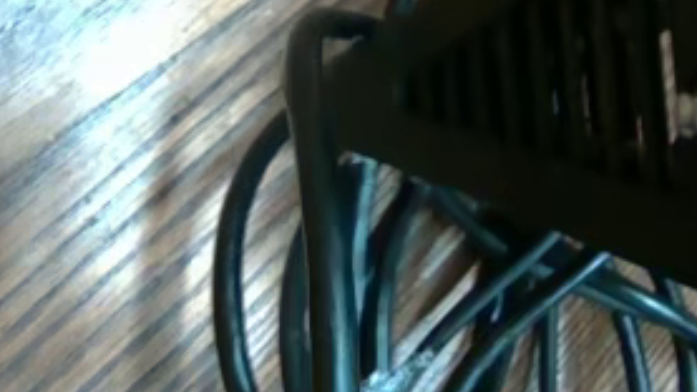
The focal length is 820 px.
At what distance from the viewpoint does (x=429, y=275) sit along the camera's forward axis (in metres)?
0.170

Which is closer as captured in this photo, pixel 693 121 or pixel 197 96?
pixel 693 121

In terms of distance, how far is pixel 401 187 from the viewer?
6.45 inches

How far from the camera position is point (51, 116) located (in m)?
0.138

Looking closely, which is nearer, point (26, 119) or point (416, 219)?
point (26, 119)

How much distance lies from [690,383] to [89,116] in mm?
146

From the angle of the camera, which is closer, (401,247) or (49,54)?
(49,54)

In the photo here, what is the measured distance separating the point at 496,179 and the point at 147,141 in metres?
0.063

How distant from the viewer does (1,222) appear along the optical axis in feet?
0.444

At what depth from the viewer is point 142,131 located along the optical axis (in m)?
0.144

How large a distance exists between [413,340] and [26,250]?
3.04 inches

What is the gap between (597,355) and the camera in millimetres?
191

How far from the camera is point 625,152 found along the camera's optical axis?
10.7 centimetres

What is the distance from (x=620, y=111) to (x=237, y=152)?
0.073m

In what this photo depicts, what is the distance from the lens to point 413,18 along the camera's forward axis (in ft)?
0.417

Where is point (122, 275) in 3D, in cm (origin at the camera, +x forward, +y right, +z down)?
(14.4, -4.0, 1.4)

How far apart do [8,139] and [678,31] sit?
0.104 meters

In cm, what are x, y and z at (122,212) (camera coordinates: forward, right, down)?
(14.4, -4.0, 0.3)

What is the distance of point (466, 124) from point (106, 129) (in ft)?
0.205

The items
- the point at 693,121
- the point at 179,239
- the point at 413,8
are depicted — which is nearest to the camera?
the point at 693,121

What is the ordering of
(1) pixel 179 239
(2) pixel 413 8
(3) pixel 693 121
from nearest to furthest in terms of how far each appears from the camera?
(3) pixel 693 121 → (2) pixel 413 8 → (1) pixel 179 239

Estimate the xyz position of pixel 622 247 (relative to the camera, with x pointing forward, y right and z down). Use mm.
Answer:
(105, 35, 7)

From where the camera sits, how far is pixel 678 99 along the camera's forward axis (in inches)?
3.91
